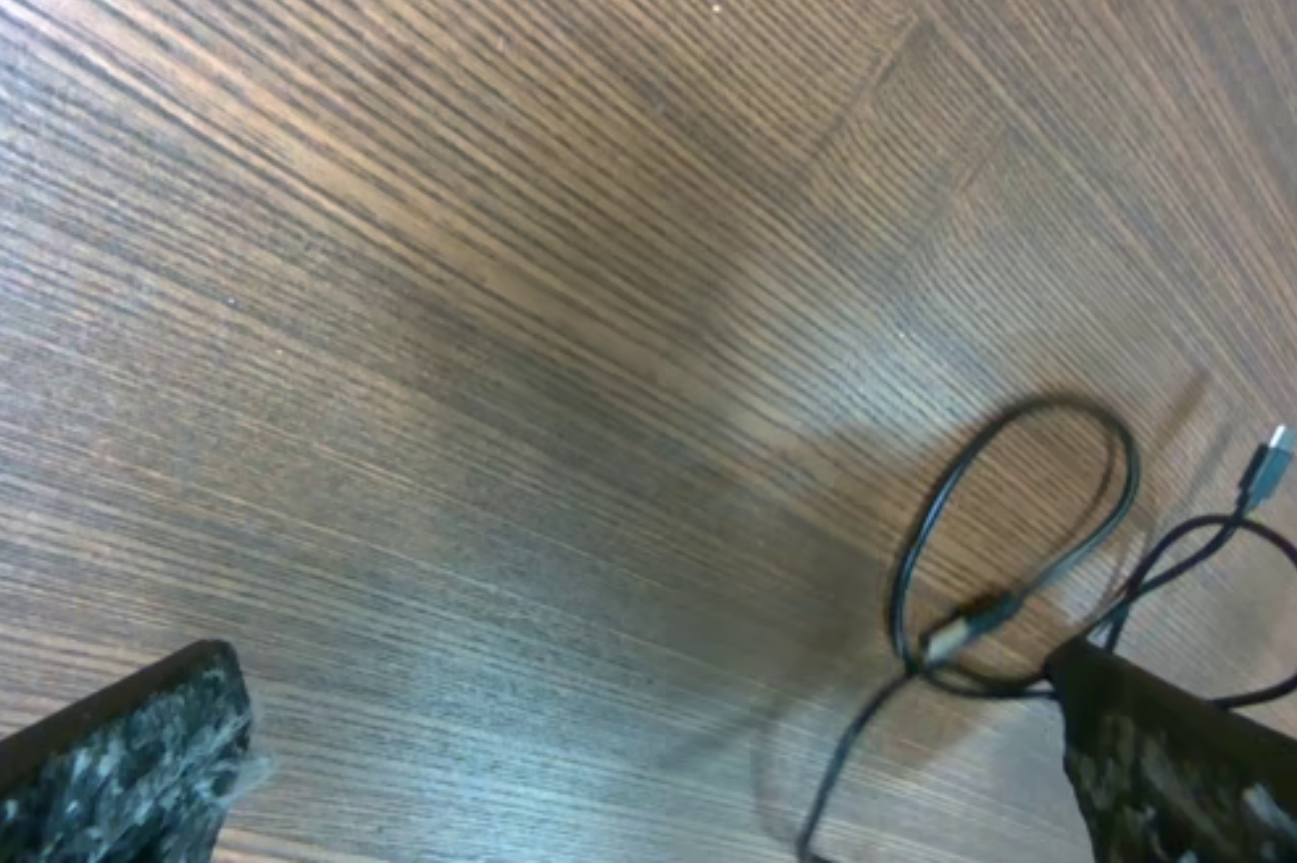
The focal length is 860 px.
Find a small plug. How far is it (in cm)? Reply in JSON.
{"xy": [1264, 469], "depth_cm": 30.1}
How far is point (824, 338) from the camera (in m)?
0.196
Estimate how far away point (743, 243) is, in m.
0.178
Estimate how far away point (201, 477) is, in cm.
14.9
